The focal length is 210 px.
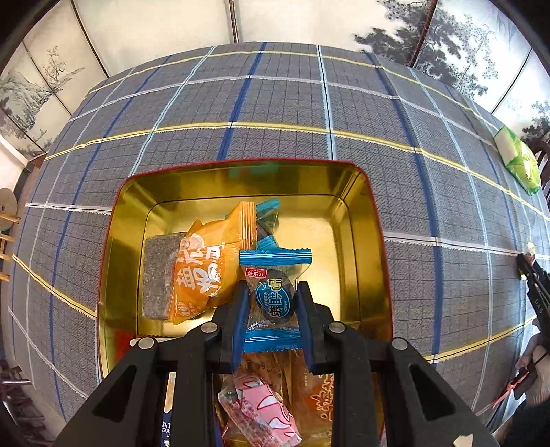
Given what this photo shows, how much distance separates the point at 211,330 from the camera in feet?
0.24

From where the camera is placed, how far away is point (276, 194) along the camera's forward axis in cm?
16.6

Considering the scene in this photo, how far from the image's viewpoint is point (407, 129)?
0.20 metres

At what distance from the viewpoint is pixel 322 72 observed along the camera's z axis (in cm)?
24.4

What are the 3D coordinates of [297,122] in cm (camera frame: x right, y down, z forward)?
(2.5, -11.8, 20.2)

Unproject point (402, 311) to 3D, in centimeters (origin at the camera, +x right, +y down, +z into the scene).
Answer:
(10.4, 6.3, 14.0)

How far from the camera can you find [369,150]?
0.624 feet

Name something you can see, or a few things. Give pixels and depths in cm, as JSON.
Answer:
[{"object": "blue-edged snack packet", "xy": [273, 303], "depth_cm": 10.7}, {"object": "pink packet", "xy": [258, 413], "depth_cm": 7.6}, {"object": "orange packet", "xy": [203, 272], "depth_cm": 10.1}, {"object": "red tin", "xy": [358, 248], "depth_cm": 14.7}, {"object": "dark seeded bar", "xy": [158, 275], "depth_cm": 12.5}]

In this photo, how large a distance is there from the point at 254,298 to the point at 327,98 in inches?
9.55

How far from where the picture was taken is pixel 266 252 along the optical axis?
117mm

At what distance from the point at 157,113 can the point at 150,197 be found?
160 millimetres

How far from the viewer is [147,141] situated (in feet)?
0.66

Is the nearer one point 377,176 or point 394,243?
point 394,243

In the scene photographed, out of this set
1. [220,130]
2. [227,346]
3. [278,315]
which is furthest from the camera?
[220,130]

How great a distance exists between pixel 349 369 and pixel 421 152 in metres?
0.25

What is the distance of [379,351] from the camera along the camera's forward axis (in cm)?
6.3

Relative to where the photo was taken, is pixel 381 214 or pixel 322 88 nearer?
pixel 381 214

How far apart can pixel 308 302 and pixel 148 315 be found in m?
0.10
